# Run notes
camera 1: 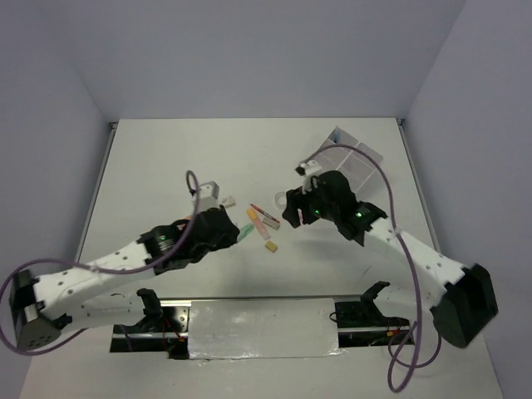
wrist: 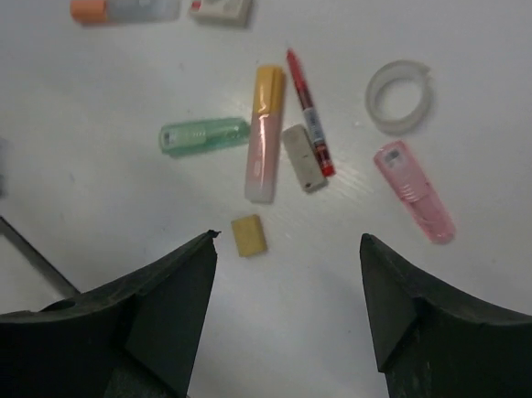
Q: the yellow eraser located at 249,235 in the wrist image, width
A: That'd be about 2.4 cm.
